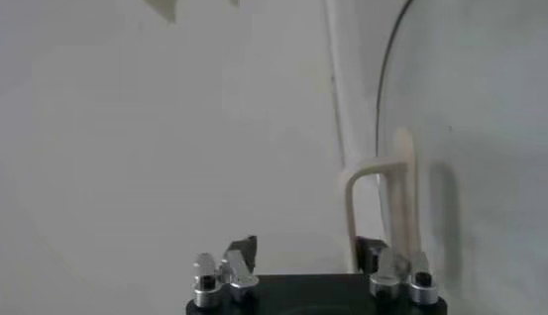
Check whether the distance from the camera to the point at (35, 74) is below 1000 millimetres. Reply YES or NO.
YES.
Which sits further from the lens, the point at (534, 186) or the point at (344, 153)?
The point at (344, 153).
What's the camera's distance to the point at (531, 100) in mm? A rough figure will do. Say it as you would aloud.
One hundred twenty-nine millimetres.
How far apart are the point at (191, 151) and the point at (534, 186) in real space, point to point in mm? A rough figure will do. Say it as you would aloud.
Five hundred eighteen millimetres.
Find the distance between the point at (531, 100) and the point at (418, 131). Give it in mm. A rough figure will do. Say it as you would aloud.
One hundred six millimetres.
How far is the point at (344, 153) located from the point at (177, 229) in mm? A rough figure will do. Say it as you would aloud.
Three hundred thirty millimetres.
